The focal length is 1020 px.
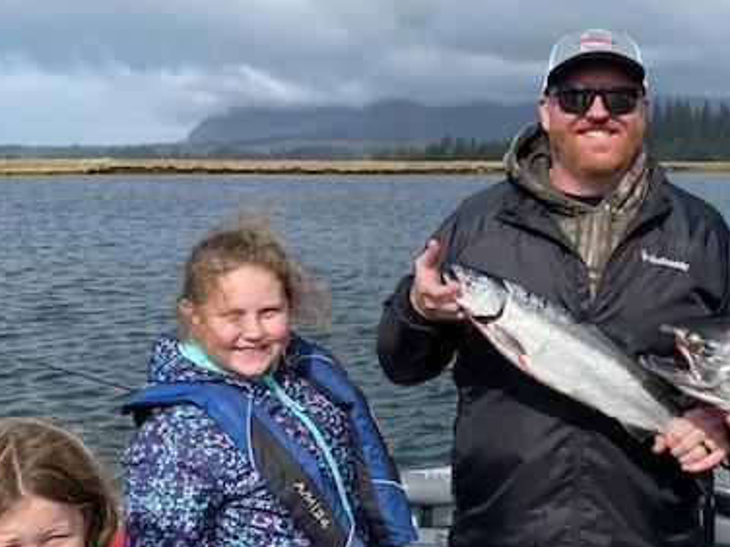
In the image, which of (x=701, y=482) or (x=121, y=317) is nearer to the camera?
(x=701, y=482)

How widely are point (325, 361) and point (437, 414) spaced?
12861mm

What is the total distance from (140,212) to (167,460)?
56746mm

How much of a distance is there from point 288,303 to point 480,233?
740 mm

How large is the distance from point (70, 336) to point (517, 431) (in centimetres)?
1994

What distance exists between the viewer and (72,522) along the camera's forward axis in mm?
2883

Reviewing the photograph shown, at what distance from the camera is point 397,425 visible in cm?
1599

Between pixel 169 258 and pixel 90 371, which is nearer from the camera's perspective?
pixel 90 371

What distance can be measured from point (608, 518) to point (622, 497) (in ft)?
0.28

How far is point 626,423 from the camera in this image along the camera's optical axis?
329cm

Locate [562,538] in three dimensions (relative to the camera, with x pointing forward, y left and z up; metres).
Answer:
(3.31, -0.65, -0.88)

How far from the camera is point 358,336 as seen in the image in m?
21.2

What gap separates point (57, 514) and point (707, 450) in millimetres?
1947

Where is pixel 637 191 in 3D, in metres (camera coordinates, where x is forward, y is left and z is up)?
(3.54, -0.96, 0.29)

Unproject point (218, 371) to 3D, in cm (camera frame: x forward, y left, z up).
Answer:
(359, 49, -34)

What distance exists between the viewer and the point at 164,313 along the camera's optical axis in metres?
24.4

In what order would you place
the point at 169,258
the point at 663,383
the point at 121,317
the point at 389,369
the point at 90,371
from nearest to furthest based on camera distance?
1. the point at 663,383
2. the point at 389,369
3. the point at 90,371
4. the point at 121,317
5. the point at 169,258

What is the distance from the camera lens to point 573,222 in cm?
358

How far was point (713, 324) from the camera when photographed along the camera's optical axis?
3.14m

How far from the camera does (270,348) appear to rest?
144 inches

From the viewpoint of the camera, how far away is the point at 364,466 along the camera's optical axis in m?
3.78

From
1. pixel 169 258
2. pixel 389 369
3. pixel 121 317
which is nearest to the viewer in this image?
pixel 389 369

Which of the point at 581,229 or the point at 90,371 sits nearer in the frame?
the point at 581,229
